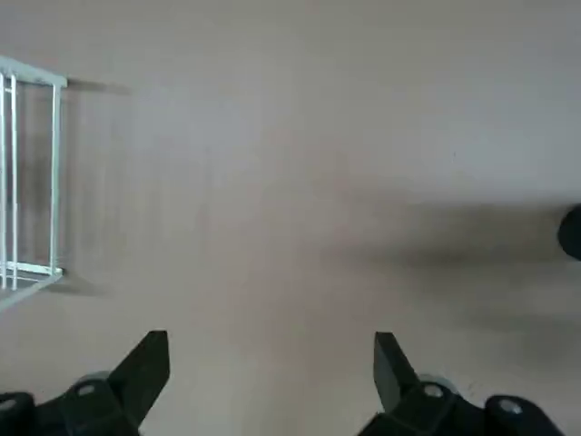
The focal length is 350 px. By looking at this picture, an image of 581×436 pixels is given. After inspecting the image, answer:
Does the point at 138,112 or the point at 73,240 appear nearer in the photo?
the point at 138,112

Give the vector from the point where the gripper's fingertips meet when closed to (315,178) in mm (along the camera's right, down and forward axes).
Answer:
(44, -119, 389)

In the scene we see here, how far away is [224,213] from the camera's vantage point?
0.56 metres

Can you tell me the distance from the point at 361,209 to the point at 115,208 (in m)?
0.39

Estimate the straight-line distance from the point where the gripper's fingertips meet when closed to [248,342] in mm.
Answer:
468

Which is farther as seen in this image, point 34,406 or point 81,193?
point 81,193

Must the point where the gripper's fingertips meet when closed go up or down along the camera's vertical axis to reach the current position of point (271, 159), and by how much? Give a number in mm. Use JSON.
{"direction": "up", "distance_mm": 148}

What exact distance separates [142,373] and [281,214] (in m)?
0.44

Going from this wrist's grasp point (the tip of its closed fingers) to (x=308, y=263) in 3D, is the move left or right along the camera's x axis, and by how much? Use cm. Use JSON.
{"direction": "right", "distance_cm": 3.4}

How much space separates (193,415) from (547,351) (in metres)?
0.62

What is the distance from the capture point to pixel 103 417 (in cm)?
8.2

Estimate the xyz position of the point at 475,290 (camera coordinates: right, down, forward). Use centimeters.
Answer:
(29.9, 11.0, 57.2)

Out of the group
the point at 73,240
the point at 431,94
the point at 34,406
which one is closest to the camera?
the point at 34,406

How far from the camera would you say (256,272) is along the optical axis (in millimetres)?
572

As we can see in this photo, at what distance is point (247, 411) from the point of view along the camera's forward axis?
615 mm

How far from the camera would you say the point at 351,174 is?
0.54 m

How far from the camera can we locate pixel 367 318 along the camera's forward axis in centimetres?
58.3

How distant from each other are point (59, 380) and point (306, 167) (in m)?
0.56

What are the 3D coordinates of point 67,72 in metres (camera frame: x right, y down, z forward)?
(-0.336, -0.226, 0.522)

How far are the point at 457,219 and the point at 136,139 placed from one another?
51.5cm

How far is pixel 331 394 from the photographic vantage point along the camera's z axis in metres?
0.61

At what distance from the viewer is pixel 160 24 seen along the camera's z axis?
510 mm

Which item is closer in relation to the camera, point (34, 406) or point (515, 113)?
point (34, 406)

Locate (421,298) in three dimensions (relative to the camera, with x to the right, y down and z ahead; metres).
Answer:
(0.212, 0.124, 0.576)

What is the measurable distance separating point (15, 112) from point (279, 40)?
41.1 centimetres

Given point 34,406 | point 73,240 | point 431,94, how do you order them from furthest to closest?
point 73,240, point 431,94, point 34,406

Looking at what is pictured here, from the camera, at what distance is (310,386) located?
1.987ft
